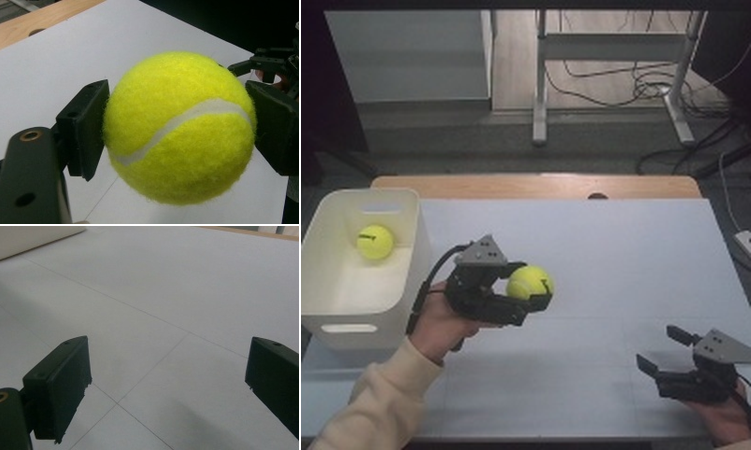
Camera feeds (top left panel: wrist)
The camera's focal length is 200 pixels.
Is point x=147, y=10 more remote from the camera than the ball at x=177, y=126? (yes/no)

Yes

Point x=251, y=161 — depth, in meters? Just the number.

0.294

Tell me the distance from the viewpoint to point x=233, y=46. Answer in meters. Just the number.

0.482

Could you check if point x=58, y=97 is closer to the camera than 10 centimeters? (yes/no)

No

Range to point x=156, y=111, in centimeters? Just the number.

7.6

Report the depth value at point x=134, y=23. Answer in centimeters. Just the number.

47.7

